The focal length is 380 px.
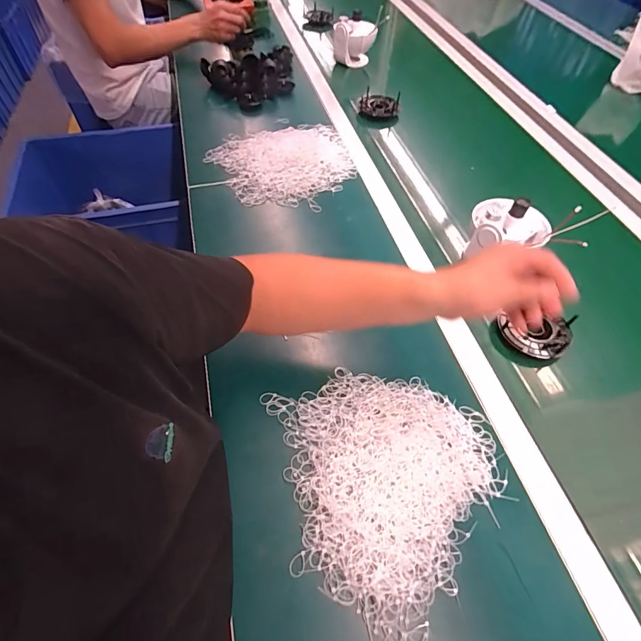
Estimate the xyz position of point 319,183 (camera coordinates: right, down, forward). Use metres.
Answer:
(-0.003, -0.265, 0.752)

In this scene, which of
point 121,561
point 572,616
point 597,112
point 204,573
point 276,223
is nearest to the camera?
point 121,561

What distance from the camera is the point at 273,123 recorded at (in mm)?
903

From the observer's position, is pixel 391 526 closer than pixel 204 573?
No

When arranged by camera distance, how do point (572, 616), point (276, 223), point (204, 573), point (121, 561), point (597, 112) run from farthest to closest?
point (597, 112)
point (276, 223)
point (572, 616)
point (204, 573)
point (121, 561)

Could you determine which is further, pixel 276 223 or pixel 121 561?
pixel 276 223

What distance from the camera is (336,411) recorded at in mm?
466

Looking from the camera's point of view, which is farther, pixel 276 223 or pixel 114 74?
pixel 114 74

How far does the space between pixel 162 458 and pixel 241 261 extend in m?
0.223

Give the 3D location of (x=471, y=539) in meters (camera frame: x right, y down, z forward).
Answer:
(0.162, 0.238, 0.396)

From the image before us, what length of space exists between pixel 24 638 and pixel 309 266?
1.085 ft

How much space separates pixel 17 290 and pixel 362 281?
0.274m

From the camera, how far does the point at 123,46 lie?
39.99 inches

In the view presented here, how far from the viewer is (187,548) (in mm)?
303

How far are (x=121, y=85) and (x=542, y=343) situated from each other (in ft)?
4.539

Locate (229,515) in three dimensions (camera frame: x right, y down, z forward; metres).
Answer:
(-0.097, 0.209, 0.385)

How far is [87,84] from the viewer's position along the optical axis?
1203 millimetres

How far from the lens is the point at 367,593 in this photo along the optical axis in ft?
1.149

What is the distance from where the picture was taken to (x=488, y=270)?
37.4cm

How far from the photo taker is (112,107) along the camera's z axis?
123.3cm

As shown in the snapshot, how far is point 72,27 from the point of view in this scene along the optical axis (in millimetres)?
1045

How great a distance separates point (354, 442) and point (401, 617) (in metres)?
0.170

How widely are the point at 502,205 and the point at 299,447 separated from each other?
49.8cm
